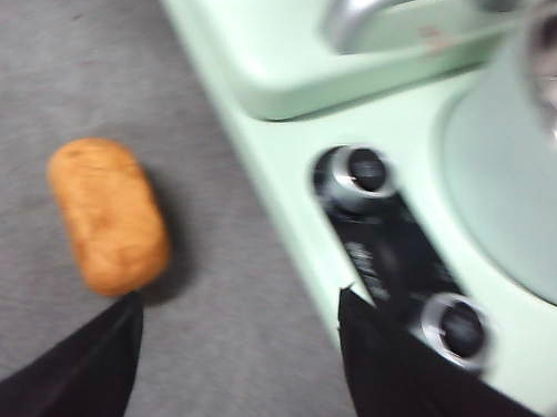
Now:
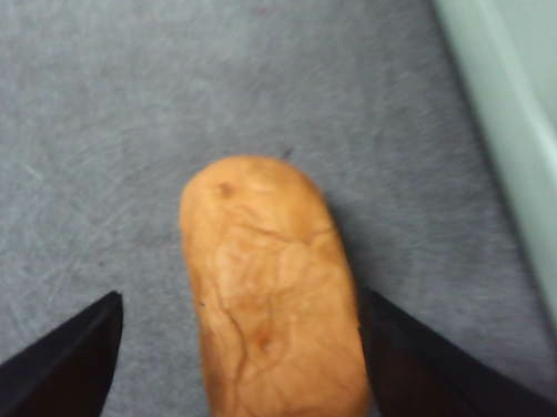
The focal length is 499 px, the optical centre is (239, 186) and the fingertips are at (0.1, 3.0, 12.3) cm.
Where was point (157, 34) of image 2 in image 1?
[19, 82]
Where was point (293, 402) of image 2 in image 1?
[122, 244]
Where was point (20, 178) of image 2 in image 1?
out of view
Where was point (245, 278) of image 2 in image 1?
[89, 191]
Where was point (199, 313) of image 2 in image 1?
[66, 214]
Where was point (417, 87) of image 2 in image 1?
[190, 99]
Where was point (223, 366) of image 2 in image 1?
[83, 234]
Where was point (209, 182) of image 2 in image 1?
[64, 151]
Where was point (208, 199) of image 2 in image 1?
[63, 159]
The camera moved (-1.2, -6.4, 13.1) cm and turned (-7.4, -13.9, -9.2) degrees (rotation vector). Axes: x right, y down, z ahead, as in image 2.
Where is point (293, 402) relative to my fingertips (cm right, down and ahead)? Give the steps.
In image 1: (122, 244)
Lens distortion: small
With the camera's turn undone = (122, 244) rotated by (7.4, 13.9, 9.2) degrees = (243, 169)
Shift in y = 169 - 402 = -233 px
Pixels from centre = 169 - 186 = -17 px
Depth = (focal length * move down - pixels from centre * move ahead) / shift = (499 * (-6.4) - (-17) * 13.1) / (-233) = (-3193.6 - (-222.7)) / (-233) = -2970.9 / (-233) = 12.8 cm
Right of the camera = (x - centre x) * depth / focal length = (293 - 239) * 12.8 / 499 = 1.4 cm
Down from the camera = (y - centre y) * depth / focal length = (402 - 186) * 12.8 / 499 = 5.5 cm
Offset = (right, down, depth) - fingertips = (1.4, 5.5, 12.8) - (0.1, 3.0, 12.3) = (1.3, 2.5, 0.5) cm
Would closing now pinch that exact spot? no
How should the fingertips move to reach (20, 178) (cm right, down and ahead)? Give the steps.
In image 1: out of view, so can't triangulate
Estimated depth ~ 19.8 cm
Right of the camera = (x - centre x) * depth / focal length = (20 - 239) * 19.8 / 499 = -8.7 cm
Down from the camera = (y - centre y) * depth / focal length = (178 - 186) * 19.8 / 499 = -0.3 cm
Offset = (right, down, depth) - fingertips = (-8.7, -0.3, 19.8) - (0.1, 3.0, 12.3) = (-8.8, -3.3, 7.5) cm
Would closing now pinch that exact spot? no
